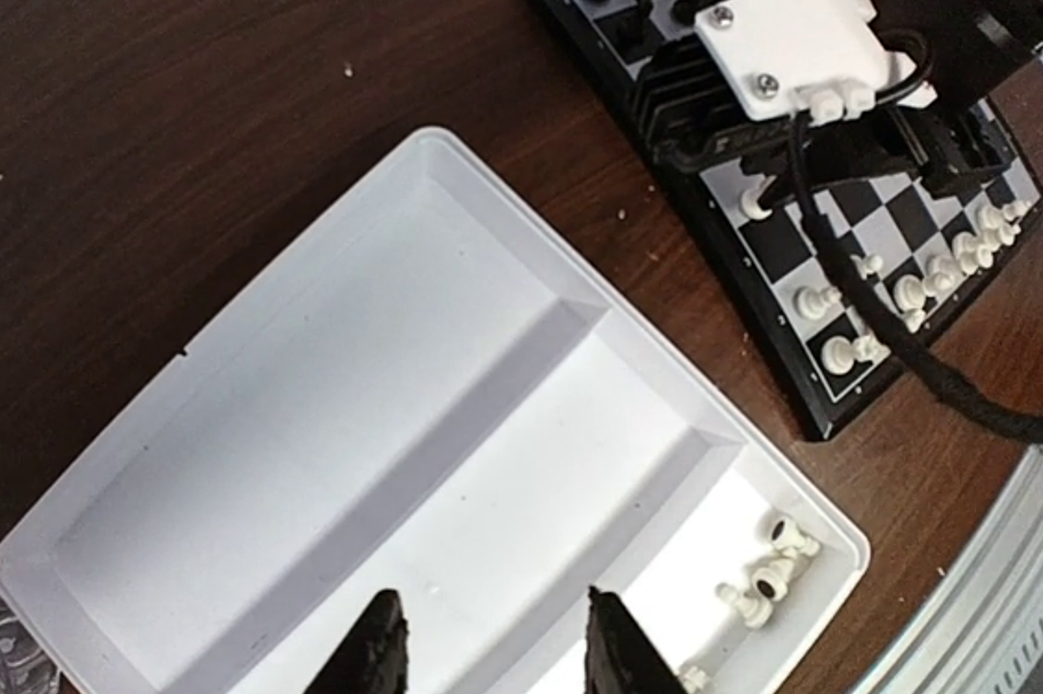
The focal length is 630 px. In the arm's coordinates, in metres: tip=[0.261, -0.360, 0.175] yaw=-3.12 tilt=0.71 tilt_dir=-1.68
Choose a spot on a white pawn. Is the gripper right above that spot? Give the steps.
White pawn: pixel (754, 611)
Spot straight below the gripper: (454, 529)
Gap right in the picture ≈ 0.132 m
Gap up in the picture ≈ -0.043 m
Picture right, in the arm's axes = (cos(yaw), sin(yaw)) = (cos(-3.12), sin(-3.12)) = (-1.000, -0.022)
Picture up, in the arm's axes = (-sin(yaw), cos(yaw)) = (0.022, -1.000)
Move = gap right × picture right + gap up × picture up = 0.132 × (-1.000, -0.022) + (-0.043) × (0.022, -1.000) = (-0.133, 0.040) m
Target = tip + move = (0.261, -0.360) + (-0.133, 0.040) = (0.128, -0.320) m
Distance to move = √((-0.133)² + 0.040²) = 0.139 m
Lined up (within 0.02 m)? 0.139 ≥ 0.02, so no
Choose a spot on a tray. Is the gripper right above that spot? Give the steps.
Tray: pixel (431, 412)
Spot straight below the gripper: (454, 529)
Gap right in the picture ≈ -0.011 m
Gap up in the picture ≈ 0.049 m
Picture right, in the arm's axes = (cos(yaw), sin(yaw)) = (cos(-3.12), sin(-3.12)) = (-1.000, -0.022)
Picture up, in the arm's axes = (-sin(yaw), cos(yaw)) = (0.022, -1.000)
Move = gap right × picture right + gap up × picture up = -0.011 × (-1.000, -0.022) + 0.049 × (0.022, -1.000) = (0.012, -0.049) m
Target = tip + move = (0.261, -0.360) + (0.012, -0.049) = (0.273, -0.409) m
Distance to move = √(0.012² + (-0.049)²) = 0.050 m
Lined up (within 0.02 m)? 0.050 ≥ 0.02, so no
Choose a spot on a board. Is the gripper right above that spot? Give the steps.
Board: pixel (889, 218)
Spot straight below the gripper: (454, 529)
Gap right in the picture ≈ 0.228 m
Gap up in the picture ≈ 0.148 m
Picture right, in the arm's axes = (cos(yaw), sin(yaw)) = (cos(-3.12), sin(-3.12)) = (-1.000, -0.022)
Picture up, in the arm's axes = (-sin(yaw), cos(yaw)) = (0.022, -1.000)
Move = gap right × picture right + gap up × picture up = 0.228 × (-1.000, -0.022) + 0.148 × (0.022, -1.000) = (-0.225, -0.153) m
Target = tip + move = (0.261, -0.360) + (-0.225, -0.153) = (0.036, -0.513) m
Distance to move = √((-0.225)² + (-0.153)²) = 0.272 m
Lined up (within 0.02 m)? 0.272 ≥ 0.02, so no
